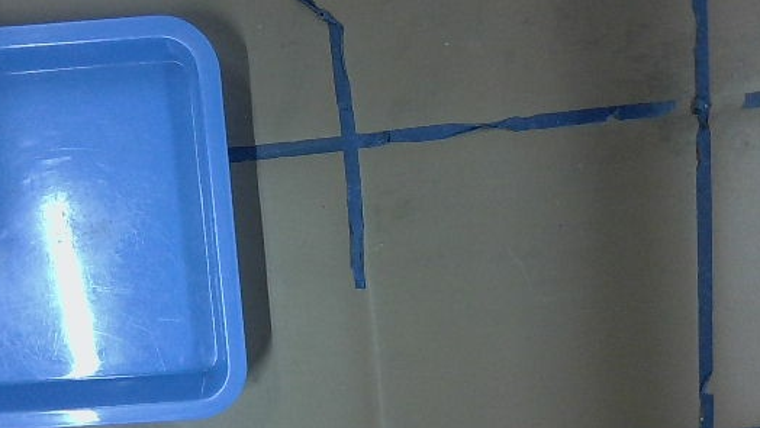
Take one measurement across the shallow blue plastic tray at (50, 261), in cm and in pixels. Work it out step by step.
Actual size ≈ 26.2 cm
Opposite edges: (31, 27), (54, 425)
Apparent size = √((54 - 31)² + (425 - 27)²) = 399 px
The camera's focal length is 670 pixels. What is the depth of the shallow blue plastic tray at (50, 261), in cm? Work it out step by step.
Distance = focal length × actual size / apparent size = 670 × 26.2 / 399 = 44.0 cm
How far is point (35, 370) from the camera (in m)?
0.484
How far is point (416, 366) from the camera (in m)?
0.481
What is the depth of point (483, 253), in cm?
46.8
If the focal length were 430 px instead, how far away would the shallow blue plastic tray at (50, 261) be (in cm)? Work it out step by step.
Distance = focal length × actual size / apparent size = 430 × 26.2 / 399 = 28.2 cm
